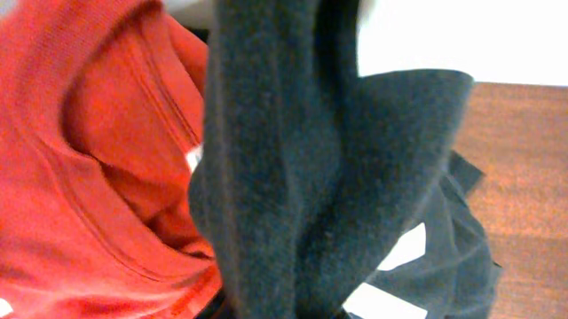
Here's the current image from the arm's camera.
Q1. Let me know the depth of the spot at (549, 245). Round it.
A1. 24 cm

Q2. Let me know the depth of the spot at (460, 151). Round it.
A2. 26 cm

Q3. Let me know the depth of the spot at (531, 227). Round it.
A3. 24 cm

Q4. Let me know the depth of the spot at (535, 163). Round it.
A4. 26 cm

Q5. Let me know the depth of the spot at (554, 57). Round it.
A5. 25 cm

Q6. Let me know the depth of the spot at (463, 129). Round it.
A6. 27 cm

